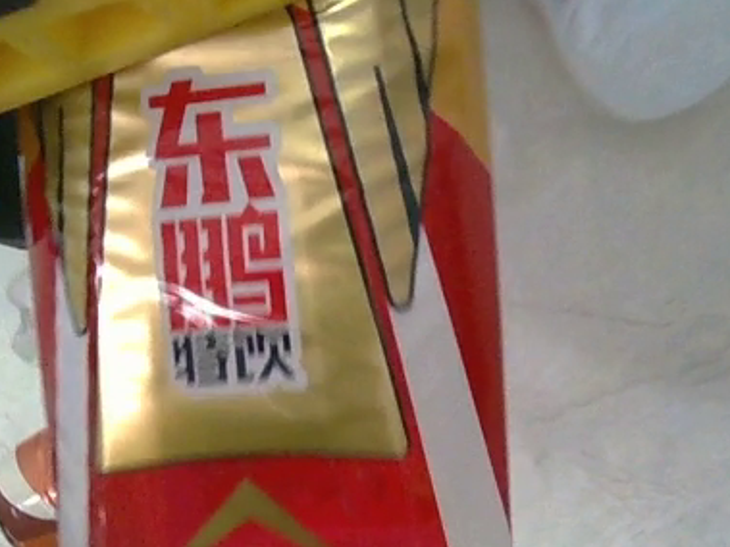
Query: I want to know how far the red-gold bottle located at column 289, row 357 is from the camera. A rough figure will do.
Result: 8 cm.
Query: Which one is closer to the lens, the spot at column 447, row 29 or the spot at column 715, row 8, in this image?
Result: The spot at column 447, row 29.
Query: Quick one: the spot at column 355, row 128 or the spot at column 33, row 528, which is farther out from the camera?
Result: The spot at column 33, row 528.
